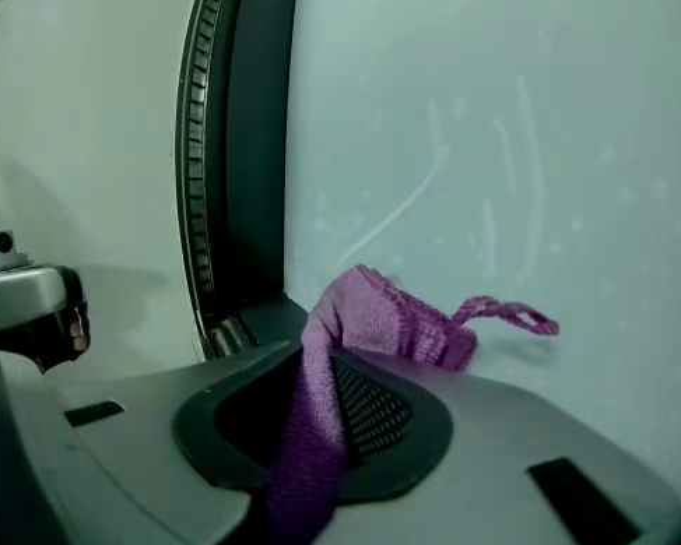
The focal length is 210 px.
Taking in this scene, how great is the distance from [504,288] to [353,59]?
148mm

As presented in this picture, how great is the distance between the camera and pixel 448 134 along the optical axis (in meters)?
0.072

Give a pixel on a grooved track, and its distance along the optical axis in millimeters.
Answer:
[202,137], 123 millimeters

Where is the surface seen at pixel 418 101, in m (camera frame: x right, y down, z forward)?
(0.038, -0.077, 0.076)

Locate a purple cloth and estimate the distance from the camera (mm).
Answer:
[369, 315], 116 mm

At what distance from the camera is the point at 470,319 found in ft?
0.339

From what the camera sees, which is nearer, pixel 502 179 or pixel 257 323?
pixel 502 179

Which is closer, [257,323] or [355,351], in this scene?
[355,351]

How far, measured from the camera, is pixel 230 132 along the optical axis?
132 mm

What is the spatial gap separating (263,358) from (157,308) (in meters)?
0.262

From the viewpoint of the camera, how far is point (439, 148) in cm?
7.7

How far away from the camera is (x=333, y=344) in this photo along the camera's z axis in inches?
4.40

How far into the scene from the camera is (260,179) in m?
0.161

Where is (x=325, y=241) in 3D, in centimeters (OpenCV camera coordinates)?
(-1.1, -2.3, 15.1)

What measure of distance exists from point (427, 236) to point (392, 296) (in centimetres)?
3.8

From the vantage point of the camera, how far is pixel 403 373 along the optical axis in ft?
0.272

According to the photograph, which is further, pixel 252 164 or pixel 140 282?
pixel 140 282

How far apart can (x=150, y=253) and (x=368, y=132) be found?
28.3cm

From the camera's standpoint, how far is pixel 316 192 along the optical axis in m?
0.145
